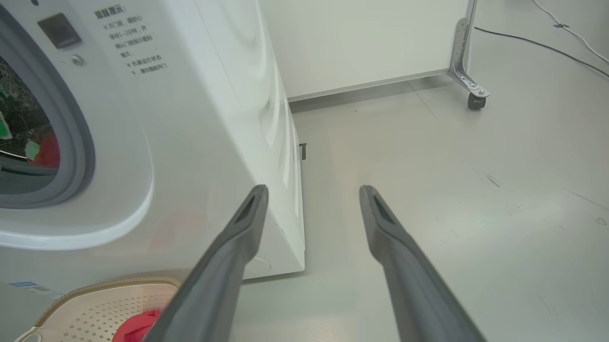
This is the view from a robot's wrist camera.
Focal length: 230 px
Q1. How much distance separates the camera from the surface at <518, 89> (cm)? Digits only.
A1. 76.3

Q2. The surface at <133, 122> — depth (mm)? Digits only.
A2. 222

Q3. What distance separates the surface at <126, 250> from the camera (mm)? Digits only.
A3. 350

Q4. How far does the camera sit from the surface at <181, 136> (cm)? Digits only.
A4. 21.9

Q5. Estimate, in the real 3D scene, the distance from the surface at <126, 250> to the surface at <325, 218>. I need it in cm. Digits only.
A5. 38.5

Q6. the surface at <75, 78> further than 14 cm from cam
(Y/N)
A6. Y

